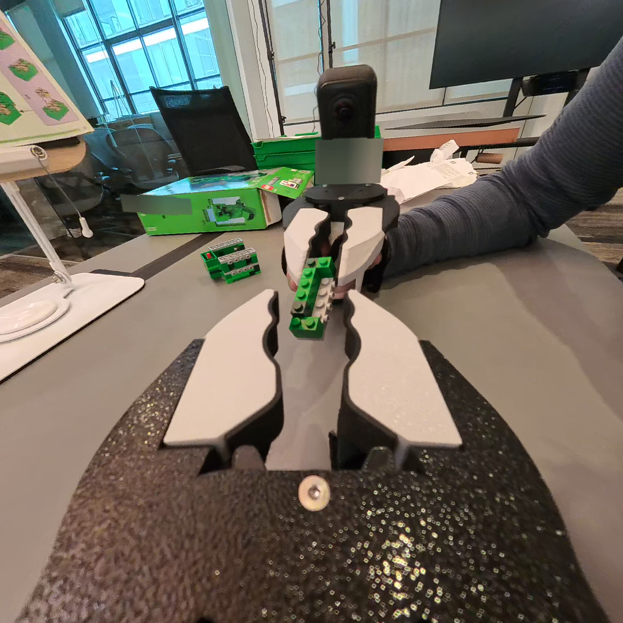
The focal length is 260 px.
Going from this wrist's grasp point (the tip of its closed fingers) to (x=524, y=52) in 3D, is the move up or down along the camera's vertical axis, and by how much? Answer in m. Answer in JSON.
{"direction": "up", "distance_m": 1.851}

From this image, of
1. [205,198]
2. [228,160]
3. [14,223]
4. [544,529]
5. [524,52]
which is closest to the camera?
[544,529]

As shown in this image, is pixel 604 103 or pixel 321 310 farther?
pixel 604 103

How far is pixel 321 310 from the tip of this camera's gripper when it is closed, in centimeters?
1.1

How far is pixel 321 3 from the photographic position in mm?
3016

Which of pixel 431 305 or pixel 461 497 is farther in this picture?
pixel 431 305

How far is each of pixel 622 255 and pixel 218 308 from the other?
2293 mm

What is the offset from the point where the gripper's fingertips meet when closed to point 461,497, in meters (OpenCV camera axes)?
(0.028, 0.044, -0.095)

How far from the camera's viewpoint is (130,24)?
3845 millimetres

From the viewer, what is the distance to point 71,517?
0.050m

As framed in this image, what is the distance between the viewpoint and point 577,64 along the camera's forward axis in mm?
1815

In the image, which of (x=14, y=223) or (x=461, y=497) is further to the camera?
(x=14, y=223)

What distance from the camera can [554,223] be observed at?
32.1cm

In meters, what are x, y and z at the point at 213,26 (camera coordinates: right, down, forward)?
(-1.219, -3.568, 3.268)

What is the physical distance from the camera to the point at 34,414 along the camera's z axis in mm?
209

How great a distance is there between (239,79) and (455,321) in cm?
476.4

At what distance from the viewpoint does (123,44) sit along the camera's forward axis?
403.9 cm

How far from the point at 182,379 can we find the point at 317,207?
196mm

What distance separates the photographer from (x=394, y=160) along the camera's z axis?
0.771 meters

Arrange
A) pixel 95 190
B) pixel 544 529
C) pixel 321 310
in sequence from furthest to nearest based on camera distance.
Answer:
pixel 95 190 > pixel 321 310 > pixel 544 529

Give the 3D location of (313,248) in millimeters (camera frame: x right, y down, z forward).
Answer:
(2, -45, 184)

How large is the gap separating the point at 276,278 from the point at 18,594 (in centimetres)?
30.3

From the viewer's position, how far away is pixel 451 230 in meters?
0.320

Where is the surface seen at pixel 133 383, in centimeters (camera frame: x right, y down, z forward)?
(-15.3, 6.2, 22.6)

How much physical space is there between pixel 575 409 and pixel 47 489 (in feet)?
1.107

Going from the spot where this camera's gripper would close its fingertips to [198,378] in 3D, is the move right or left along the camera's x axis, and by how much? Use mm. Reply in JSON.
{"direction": "left", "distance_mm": 34}

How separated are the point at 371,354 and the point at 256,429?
0.043 meters
